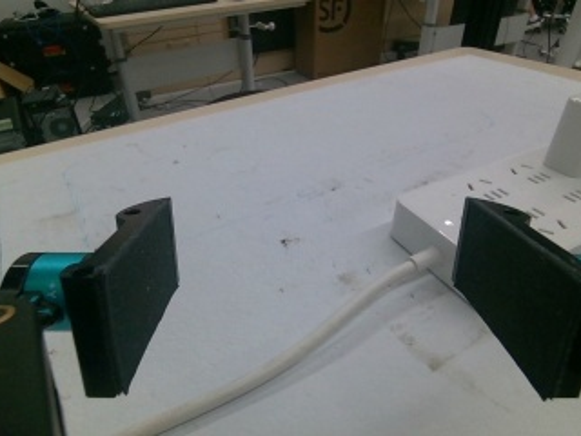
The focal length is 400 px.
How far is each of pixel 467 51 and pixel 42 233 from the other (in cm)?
66.0

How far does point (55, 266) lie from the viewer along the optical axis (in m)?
0.08

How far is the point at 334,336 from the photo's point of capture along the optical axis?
0.676ft

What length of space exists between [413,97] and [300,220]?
0.28 metres

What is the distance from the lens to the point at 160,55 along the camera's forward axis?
175.6 cm

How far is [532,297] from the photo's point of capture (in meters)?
0.08

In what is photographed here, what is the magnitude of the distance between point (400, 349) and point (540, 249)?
0.443 feet

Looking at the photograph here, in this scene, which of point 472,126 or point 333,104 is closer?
point 472,126

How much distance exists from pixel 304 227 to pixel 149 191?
0.453ft

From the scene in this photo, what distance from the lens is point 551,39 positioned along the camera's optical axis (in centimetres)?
309.0

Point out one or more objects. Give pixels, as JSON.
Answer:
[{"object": "cable", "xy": [318, 336]}]

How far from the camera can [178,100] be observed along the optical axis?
2.34 metres

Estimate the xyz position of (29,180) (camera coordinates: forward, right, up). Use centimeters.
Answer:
(34.6, -23.4, 3.3)

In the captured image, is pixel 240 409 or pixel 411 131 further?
pixel 411 131

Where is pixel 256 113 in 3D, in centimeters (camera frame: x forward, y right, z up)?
(45.3, -3.9, 12.0)

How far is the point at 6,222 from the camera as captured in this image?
0.29m

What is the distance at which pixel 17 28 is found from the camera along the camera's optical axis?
2175 millimetres

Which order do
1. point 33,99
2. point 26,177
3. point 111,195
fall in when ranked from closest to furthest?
1. point 111,195
2. point 26,177
3. point 33,99
